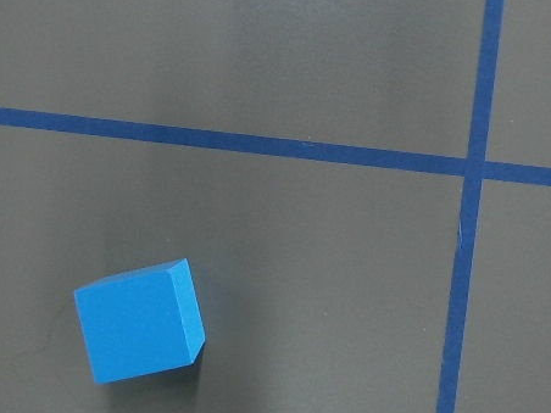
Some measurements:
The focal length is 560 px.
### How much is the distance from pixel <513, 274> to pixel <87, 384>?
a. 14 centimetres b. 22 centimetres c. 9 centimetres d. 34 centimetres
b

### Is pixel <87, 384> less than 10 centimetres from the camera?
a. Yes b. No
b

### Please estimate how far pixel <366, 233> lies from pixel <323, 345>.
a. 10 centimetres b. 17 centimetres c. 6 centimetres d. 4 centimetres
c

### In this image, is pixel <365, 229> over 22 centimetres away from the camera?
a. Yes b. No
a

### Could you estimate how far pixel <366, 233> is from the camera?
a. 29 centimetres b. 6 centimetres c. 13 centimetres
a

